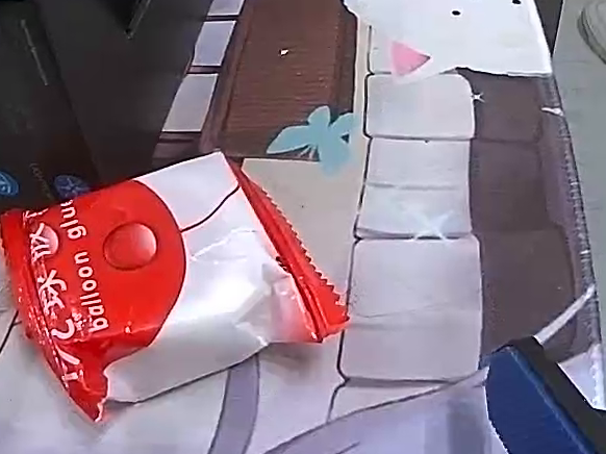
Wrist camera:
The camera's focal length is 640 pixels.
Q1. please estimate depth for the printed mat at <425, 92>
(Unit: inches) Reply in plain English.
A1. The estimated depth of the printed mat at <425, 92> from the camera is 7.6in.

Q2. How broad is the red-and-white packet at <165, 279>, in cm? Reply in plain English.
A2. The red-and-white packet at <165, 279> is approximately 6.4cm in width.

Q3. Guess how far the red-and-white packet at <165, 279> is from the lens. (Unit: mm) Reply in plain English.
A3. In this image, the depth of the red-and-white packet at <165, 279> is roughly 132mm.

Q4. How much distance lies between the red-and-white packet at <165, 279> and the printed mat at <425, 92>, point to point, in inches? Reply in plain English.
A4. As the crow flies, the red-and-white packet at <165, 279> to the printed mat at <425, 92> is 4.2in.

